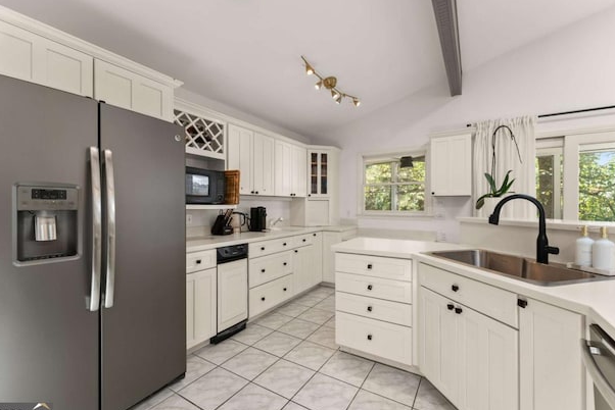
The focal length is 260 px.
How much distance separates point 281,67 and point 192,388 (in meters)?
2.97

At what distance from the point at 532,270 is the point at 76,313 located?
252 centimetres

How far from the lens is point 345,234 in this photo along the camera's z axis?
412 centimetres

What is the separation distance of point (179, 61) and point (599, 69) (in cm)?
453

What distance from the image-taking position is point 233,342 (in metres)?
2.43

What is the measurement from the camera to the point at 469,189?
11.0 ft

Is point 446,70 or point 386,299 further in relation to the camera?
point 446,70

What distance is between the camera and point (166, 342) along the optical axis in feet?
5.65

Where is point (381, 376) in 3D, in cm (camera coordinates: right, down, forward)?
(56, 128, 189)

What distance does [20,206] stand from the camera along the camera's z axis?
1155mm

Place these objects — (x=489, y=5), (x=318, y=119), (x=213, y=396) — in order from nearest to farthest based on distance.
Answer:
(x=213, y=396), (x=489, y=5), (x=318, y=119)

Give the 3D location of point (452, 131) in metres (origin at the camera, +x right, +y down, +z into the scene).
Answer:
(2.00, -1.02, 3.49)

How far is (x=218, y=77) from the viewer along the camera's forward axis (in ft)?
9.00

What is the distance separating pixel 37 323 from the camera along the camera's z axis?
119cm

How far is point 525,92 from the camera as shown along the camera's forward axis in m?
3.22

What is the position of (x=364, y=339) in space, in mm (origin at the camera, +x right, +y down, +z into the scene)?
(460, 1077, 2043)

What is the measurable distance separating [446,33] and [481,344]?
8.22 ft

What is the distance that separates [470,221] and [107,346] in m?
2.59

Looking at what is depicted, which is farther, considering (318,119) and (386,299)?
(318,119)

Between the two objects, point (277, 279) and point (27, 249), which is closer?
point (27, 249)

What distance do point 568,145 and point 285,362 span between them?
395cm

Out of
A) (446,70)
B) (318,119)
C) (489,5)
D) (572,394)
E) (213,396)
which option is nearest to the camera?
(572,394)

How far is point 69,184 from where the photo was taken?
4.23 ft
